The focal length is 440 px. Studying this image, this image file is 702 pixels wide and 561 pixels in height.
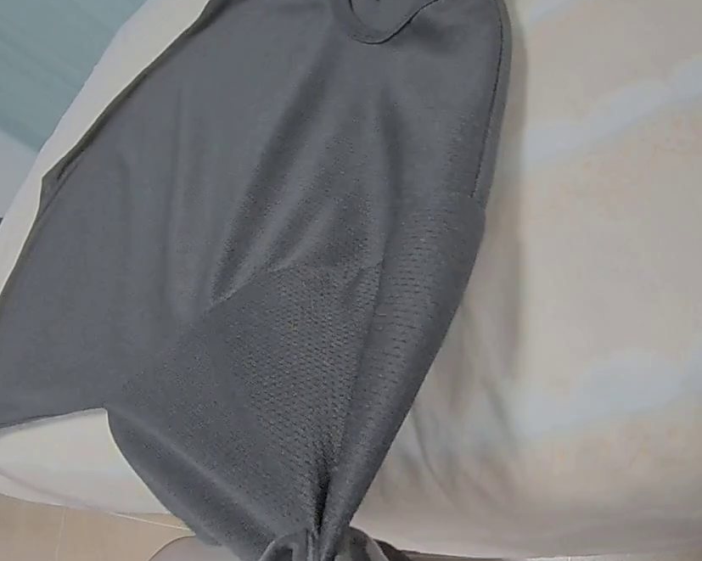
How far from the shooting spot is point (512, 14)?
166 mm

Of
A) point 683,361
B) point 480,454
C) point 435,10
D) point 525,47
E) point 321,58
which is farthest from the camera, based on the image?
point 321,58

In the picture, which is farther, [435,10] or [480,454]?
[435,10]

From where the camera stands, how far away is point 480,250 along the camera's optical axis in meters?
0.126

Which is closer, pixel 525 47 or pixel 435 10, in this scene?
pixel 525 47

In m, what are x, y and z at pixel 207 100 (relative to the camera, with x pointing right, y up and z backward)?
(-0.101, 0.130, -0.292)

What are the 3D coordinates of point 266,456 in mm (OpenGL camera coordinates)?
(-22, -47, -111)

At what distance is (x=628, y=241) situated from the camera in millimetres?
103

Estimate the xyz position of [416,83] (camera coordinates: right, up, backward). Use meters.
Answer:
(0.027, 0.079, -0.169)

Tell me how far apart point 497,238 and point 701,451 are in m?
0.079

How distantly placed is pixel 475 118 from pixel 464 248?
0.166ft

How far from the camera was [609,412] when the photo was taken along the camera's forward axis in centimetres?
9.7

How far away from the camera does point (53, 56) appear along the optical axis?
167.4 cm

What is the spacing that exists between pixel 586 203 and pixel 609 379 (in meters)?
0.048

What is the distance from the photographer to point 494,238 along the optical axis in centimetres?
12.5

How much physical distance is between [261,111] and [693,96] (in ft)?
0.641

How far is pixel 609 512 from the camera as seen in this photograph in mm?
112

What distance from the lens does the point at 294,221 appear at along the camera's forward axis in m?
0.171

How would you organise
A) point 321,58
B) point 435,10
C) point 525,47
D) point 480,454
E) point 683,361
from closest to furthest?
1. point 683,361
2. point 480,454
3. point 525,47
4. point 435,10
5. point 321,58

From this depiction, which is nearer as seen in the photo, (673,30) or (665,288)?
(665,288)

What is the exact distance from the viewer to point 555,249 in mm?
114

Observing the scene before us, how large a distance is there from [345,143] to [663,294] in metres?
0.128
